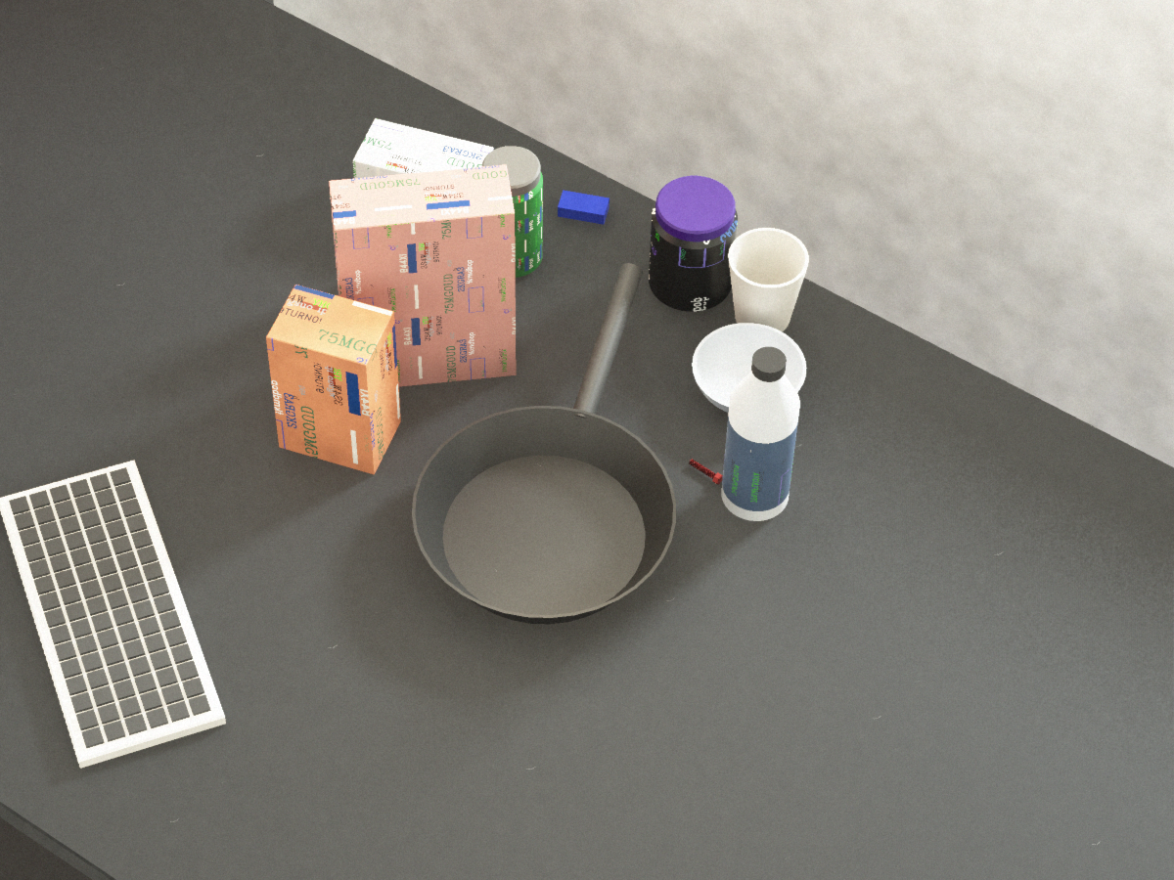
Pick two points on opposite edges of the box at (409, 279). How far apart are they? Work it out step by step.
Real size ≈ 16.3 cm
Opposite edges: (337, 286), (515, 269)
Size in pixels = √((515 - 337)² + (286 - 269)²) = 179 px
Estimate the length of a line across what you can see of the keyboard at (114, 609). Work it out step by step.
Real size ≈ 13.0 cm
Opposite edges: (38, 633), (179, 590)
Size in pixels = √((179 - 38)² + (633 - 590)²) = 147 px
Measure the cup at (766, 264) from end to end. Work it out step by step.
Real size ≈ 9.2 cm
Opposite edges: (755, 322), (774, 229)
Size in pixels = √((774 - 755)² + (322 - 229)²) = 95 px
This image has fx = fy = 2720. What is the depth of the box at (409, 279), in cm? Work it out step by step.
Depth = focal length × real size / size in pixels = 2720 × 16.3 / 179 = 247.7 cm
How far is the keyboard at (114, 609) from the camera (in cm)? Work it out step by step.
Depth = focal length × real size / size in pixels = 2720 × 13.0 / 147 = 240.5 cm
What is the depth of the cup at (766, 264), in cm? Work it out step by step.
Depth = focal length × real size / size in pixels = 2720 × 9.2 / 95 = 263.4 cm
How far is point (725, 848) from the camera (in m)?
2.299
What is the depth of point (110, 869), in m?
2.277
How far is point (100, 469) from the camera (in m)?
2.521
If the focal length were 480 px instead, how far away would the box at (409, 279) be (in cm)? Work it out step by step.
Depth = focal length × real size / size in pixels = 480 × 16.3 / 179 = 43.7 cm
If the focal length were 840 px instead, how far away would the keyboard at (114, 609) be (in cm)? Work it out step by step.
Depth = focal length × real size / size in pixels = 840 × 13.0 / 147 = 74.3 cm
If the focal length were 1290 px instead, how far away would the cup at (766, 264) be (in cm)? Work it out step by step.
Depth = focal length × real size / size in pixels = 1290 × 9.2 / 95 = 124.9 cm
